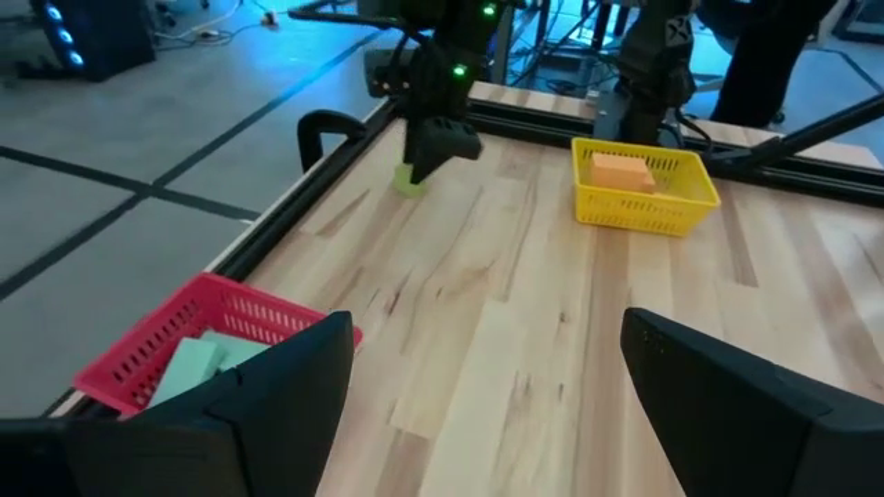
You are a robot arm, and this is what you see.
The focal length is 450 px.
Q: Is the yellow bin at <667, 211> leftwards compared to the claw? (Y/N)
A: N
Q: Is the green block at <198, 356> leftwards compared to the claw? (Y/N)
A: Y
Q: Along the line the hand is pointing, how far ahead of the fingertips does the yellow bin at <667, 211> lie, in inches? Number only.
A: 14.8
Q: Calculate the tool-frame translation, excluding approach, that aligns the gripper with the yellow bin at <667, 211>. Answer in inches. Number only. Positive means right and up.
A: [9.0, -2.7]
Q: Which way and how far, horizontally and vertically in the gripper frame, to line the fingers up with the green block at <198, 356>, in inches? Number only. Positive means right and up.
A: [-7.7, -5.1]
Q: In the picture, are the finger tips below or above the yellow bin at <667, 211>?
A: below
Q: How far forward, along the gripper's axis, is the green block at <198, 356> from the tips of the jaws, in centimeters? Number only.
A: 18.6
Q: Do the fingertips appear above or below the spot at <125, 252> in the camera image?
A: below
